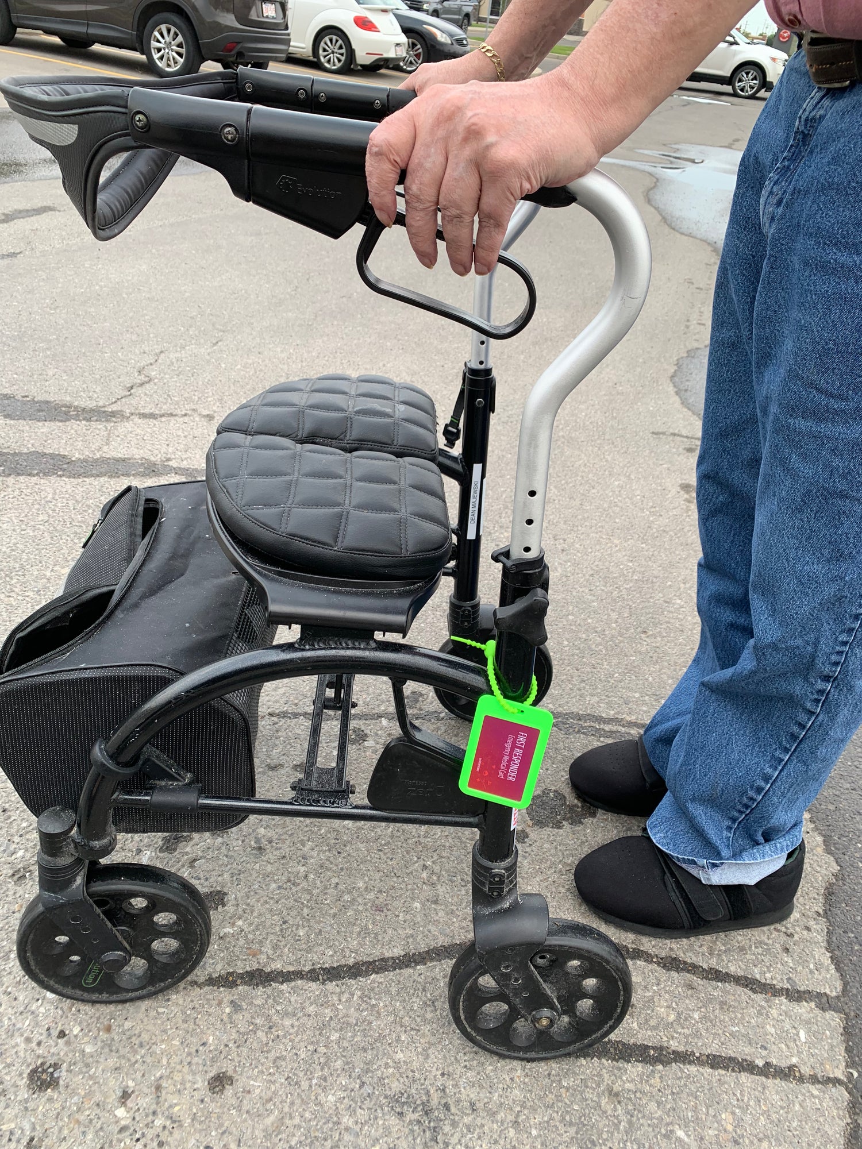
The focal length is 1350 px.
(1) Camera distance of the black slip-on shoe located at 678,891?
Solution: Approx. 5.2 feet
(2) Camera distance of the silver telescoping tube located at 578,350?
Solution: Approx. 3.7 feet
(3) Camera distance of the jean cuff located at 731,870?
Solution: Approx. 5.1 feet
